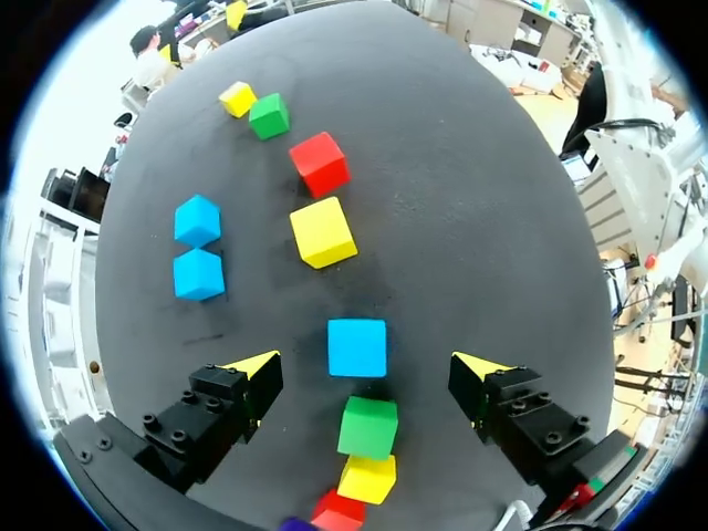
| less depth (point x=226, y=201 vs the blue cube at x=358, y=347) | The blue cube at x=358, y=347. |
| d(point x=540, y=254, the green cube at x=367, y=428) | 7 inches. |
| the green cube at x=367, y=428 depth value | 4 inches. |
